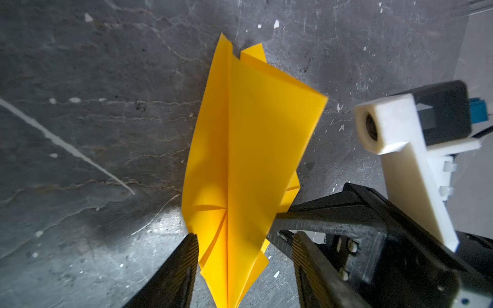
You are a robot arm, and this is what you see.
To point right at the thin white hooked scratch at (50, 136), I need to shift 3.4 in left and 2.2 in up.
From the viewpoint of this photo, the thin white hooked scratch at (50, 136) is 3.0 in away.
